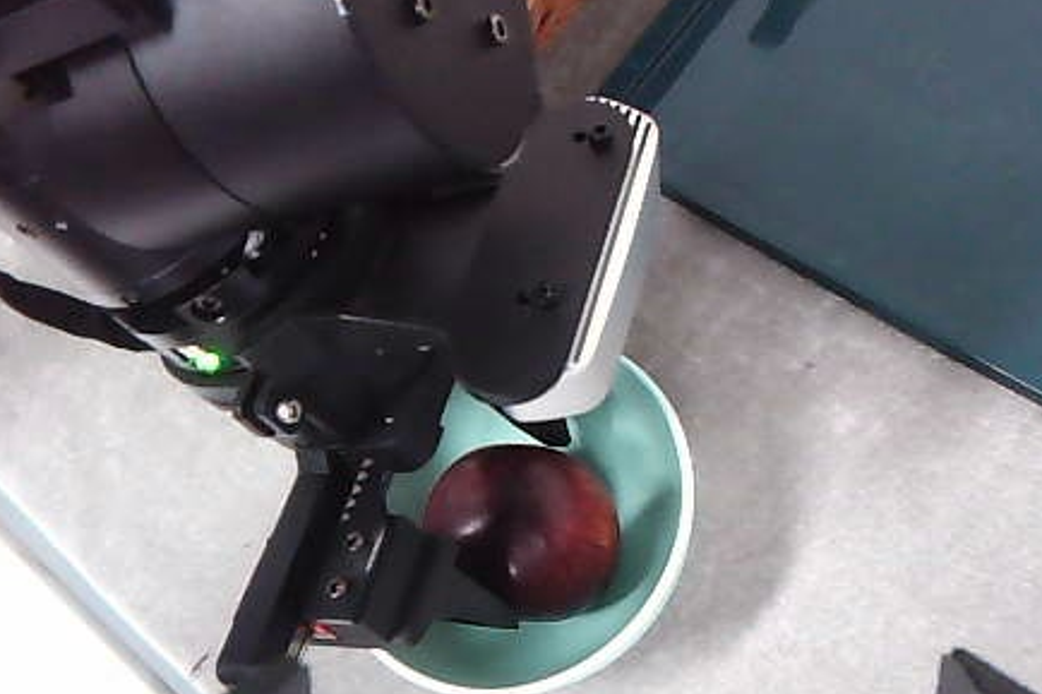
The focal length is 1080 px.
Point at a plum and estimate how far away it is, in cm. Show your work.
Position in the image: (522, 531)
Opposite edges: (466, 457), (601, 593)
Apparent size = sqrt((601 - 466)^2 + (593 - 457)^2) = 192 px
Physical size ≈ 6.1 cm
Depth = focal length * physical size / apparent size = 1080 * 6.1 / 192 = 34.3 cm
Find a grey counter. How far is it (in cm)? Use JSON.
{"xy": [843, 553], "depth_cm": 36.0}
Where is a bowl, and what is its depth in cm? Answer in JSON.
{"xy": [656, 486], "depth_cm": 36.5}
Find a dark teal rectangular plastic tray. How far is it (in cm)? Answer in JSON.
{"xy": [1023, 145], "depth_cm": 39.3}
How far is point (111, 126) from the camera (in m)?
0.16
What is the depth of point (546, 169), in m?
0.21
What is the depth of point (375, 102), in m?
0.16
